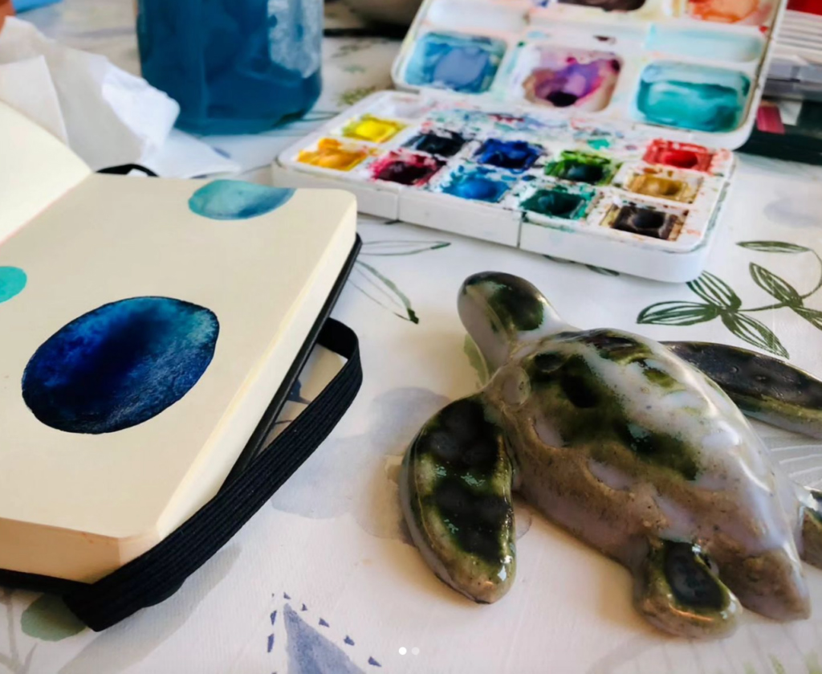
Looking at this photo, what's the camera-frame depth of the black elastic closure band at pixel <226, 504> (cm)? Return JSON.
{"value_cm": 23.6}

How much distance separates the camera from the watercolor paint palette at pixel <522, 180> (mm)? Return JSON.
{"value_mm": 348}

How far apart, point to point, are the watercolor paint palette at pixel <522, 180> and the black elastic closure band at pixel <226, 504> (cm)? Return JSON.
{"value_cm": 15.5}

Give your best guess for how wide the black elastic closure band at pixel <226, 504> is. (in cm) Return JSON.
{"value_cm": 0.8}

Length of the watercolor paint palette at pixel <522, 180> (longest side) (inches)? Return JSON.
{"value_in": 5.1}

